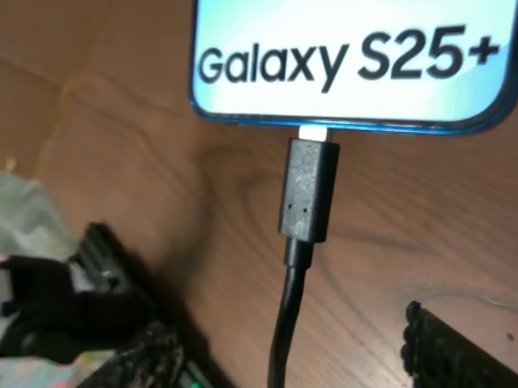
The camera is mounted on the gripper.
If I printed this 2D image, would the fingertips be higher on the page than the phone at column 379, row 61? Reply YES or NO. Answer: NO
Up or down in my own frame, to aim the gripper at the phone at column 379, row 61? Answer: up
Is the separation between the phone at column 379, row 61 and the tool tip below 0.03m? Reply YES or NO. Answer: NO
